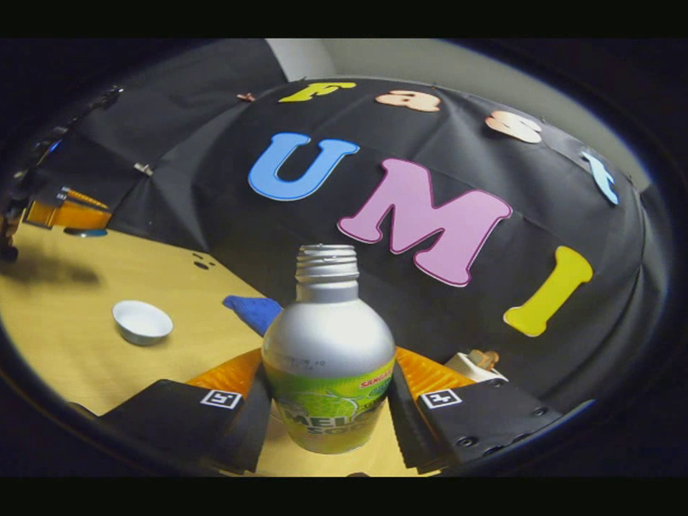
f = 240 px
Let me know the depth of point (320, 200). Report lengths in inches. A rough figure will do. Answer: ~22 in
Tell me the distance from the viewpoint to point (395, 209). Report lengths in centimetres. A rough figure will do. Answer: ~50 cm
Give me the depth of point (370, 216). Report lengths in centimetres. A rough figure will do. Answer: ~51 cm
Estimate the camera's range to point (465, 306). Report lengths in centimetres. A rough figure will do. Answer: ~45 cm
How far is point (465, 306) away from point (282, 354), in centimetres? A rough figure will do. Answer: ~48 cm
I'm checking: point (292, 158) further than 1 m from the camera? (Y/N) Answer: N
